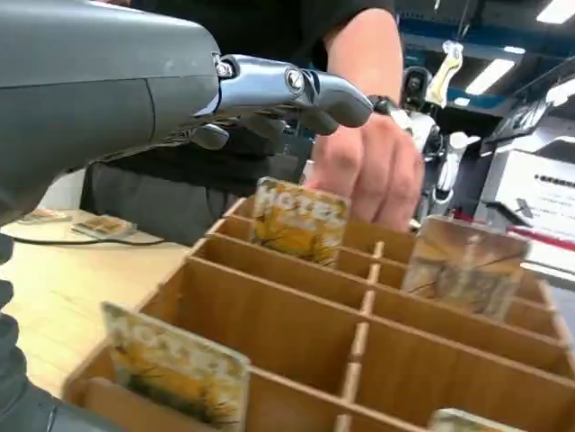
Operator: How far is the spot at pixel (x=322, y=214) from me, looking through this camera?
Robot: It's roughly 21.3 centimeters from the lens.
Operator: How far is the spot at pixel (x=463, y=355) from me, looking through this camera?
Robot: It's roughly 17.3 centimeters from the lens.
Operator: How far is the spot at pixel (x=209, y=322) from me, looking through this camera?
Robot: It's roughly 20.5 centimeters from the lens.
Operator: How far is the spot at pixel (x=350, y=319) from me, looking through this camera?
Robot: It's roughly 18.5 centimeters from the lens.
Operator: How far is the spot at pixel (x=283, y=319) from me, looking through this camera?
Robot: It's roughly 19.5 centimeters from the lens.
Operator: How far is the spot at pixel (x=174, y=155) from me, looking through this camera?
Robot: It's roughly 58.1 centimeters from the lens.
